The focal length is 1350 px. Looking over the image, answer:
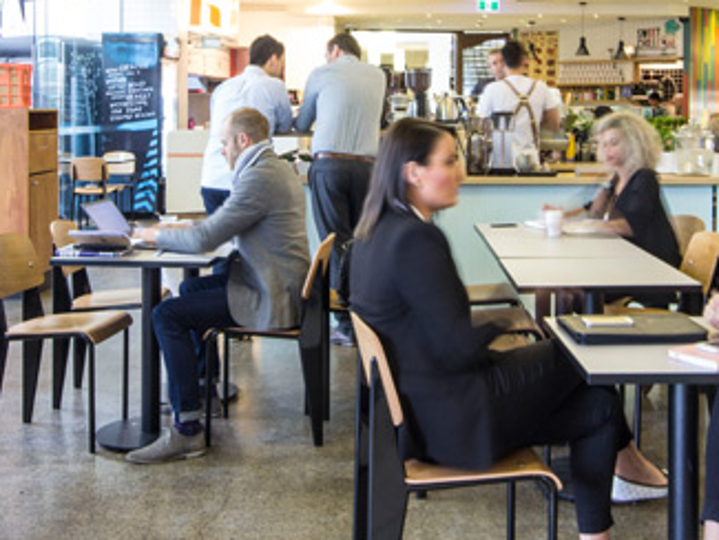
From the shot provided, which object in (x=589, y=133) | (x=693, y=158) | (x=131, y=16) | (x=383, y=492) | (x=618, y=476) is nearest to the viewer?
(x=383, y=492)

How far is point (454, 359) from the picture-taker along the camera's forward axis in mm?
2935

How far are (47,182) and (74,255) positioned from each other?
4777 mm

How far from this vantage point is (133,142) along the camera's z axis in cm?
1408

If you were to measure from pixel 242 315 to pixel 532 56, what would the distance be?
2055 centimetres

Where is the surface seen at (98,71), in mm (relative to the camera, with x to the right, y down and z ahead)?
(-2631, -1998, 13731)

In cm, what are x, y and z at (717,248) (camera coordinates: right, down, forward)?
(128, -7, 476)

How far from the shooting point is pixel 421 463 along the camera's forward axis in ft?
9.70

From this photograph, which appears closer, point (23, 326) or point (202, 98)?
point (23, 326)

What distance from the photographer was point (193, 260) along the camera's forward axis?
459cm

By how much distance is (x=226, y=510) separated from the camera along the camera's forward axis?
13.4 feet

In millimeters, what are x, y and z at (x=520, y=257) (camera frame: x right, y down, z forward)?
(556, -42, 4614)

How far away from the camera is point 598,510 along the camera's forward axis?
308 cm

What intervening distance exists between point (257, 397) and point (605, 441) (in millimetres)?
2862

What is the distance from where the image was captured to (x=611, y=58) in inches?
914

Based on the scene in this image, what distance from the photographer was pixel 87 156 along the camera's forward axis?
541 inches

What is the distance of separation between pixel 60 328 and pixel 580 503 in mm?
2285

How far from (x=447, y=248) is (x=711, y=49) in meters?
18.5

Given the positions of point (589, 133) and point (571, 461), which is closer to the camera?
point (571, 461)

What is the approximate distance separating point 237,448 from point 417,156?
6.64 feet

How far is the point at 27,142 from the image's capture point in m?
8.75

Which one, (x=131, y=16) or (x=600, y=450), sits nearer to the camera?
(x=600, y=450)

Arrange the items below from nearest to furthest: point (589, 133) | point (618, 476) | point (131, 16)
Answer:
point (618, 476), point (589, 133), point (131, 16)
